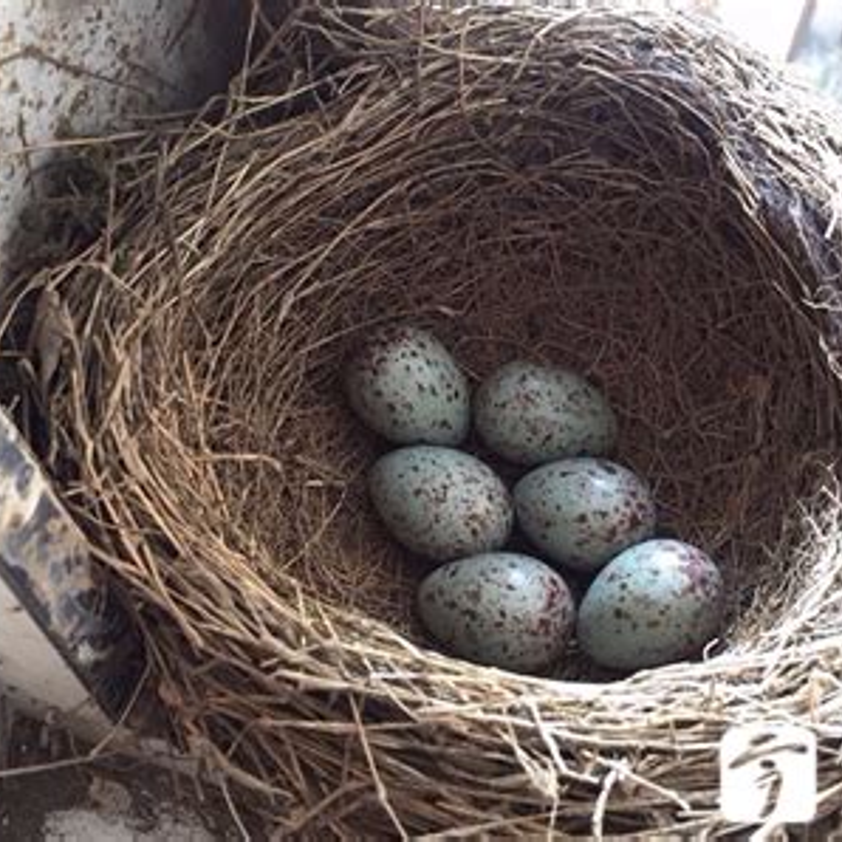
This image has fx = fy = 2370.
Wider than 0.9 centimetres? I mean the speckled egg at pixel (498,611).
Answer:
yep
